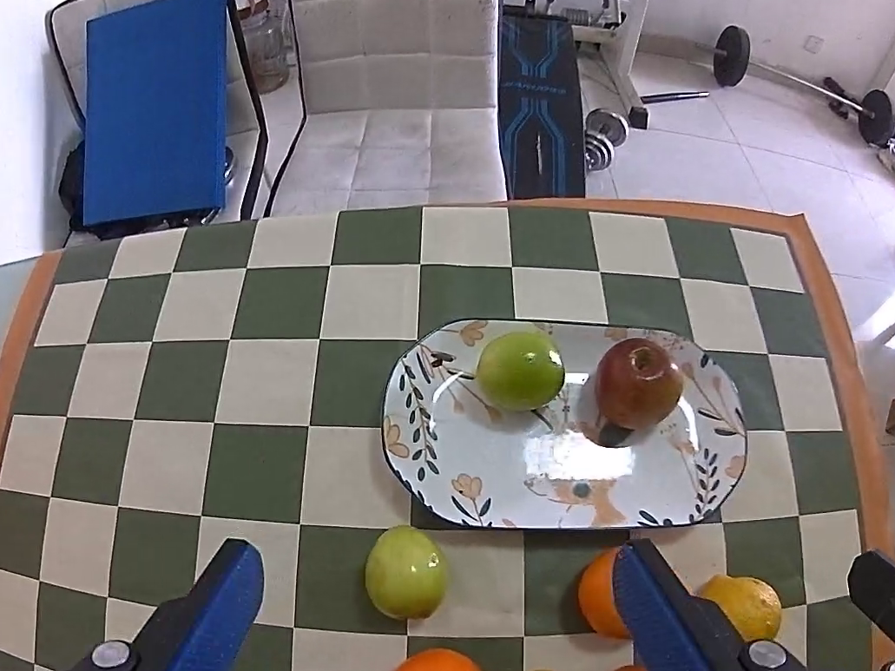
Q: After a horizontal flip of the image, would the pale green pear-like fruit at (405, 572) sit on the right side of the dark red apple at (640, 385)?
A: yes
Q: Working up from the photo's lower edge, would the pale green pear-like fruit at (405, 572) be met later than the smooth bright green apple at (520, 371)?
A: no
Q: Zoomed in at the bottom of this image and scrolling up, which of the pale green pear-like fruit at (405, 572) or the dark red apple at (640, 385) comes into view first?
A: the pale green pear-like fruit
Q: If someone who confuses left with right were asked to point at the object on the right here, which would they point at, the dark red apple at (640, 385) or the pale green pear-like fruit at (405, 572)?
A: the pale green pear-like fruit
